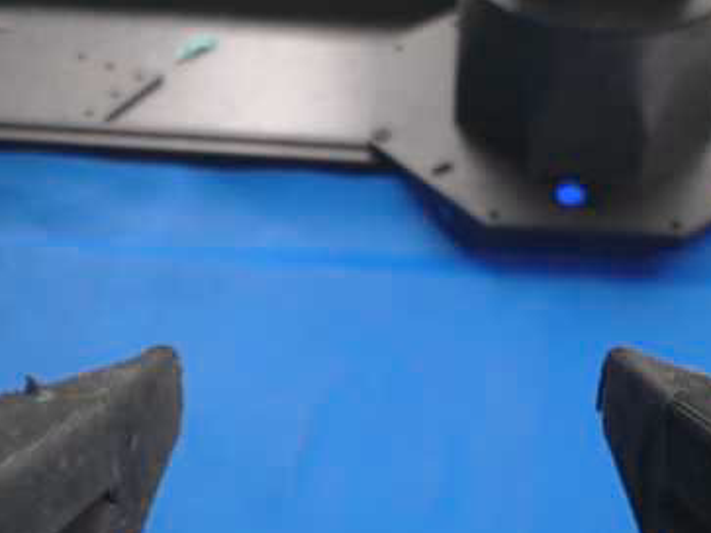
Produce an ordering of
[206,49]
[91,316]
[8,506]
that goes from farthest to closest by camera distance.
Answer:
[206,49] → [91,316] → [8,506]

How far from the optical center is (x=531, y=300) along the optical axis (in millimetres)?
512

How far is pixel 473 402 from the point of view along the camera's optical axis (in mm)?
472

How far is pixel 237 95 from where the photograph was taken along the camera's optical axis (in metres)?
0.629

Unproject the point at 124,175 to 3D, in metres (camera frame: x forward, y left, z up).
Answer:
(0.575, 0.106, 0.041)

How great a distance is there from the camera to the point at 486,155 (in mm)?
550

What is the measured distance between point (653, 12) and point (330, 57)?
0.198 metres

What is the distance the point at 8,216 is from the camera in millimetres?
558

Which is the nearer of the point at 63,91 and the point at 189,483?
the point at 189,483

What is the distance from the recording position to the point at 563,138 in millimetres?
528

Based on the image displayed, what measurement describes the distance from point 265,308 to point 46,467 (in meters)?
0.393

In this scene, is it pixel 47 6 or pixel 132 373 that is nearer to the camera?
pixel 132 373

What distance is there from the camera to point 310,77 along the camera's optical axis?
64.1 cm

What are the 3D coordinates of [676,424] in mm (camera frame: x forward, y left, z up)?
(133, -34, -17)

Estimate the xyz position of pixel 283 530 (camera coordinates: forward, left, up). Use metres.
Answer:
(0.430, 0.025, -0.092)

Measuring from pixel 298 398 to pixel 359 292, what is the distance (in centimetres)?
6.2

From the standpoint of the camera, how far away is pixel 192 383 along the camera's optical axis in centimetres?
48.3

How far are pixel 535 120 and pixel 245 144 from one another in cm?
13.6

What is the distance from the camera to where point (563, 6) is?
510mm

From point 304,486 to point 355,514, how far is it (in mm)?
22

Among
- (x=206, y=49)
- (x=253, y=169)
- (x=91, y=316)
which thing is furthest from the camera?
(x=206, y=49)

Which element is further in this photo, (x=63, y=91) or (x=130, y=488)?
(x=63, y=91)

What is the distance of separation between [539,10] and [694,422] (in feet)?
1.314
